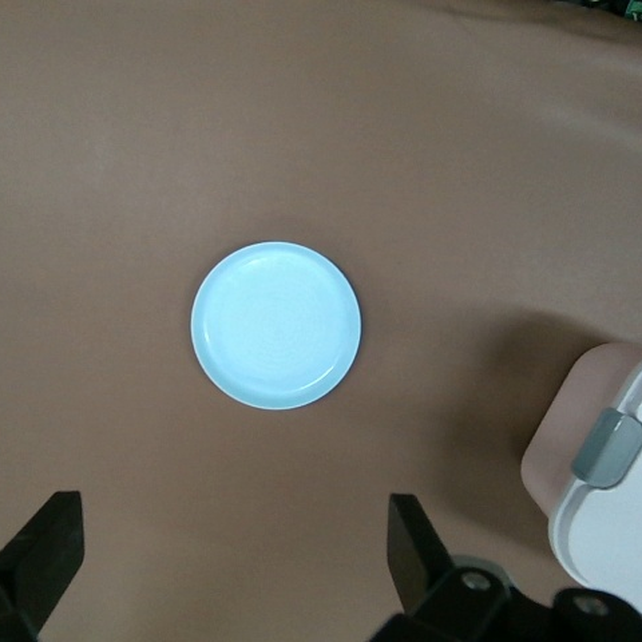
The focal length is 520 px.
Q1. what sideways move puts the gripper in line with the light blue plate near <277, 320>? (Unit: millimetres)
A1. Right 20 millimetres.

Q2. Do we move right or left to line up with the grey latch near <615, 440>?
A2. Right.

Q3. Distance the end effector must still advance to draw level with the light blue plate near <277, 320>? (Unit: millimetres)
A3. 419 millimetres.

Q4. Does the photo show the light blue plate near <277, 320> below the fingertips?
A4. No.

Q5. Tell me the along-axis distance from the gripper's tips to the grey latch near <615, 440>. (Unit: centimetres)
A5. 25.5 centimetres.

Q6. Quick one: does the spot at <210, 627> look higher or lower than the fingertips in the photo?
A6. Lower.

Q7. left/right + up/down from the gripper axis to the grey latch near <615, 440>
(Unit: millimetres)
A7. Right 296 millimetres, down 54 millimetres.

